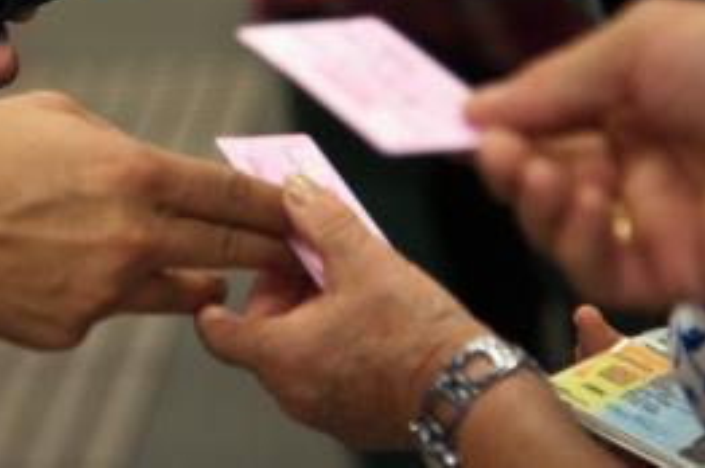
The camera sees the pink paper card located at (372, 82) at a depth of 157 centimeters.
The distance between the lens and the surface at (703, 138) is 116 centimeters.
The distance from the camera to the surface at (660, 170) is 118 centimeters.
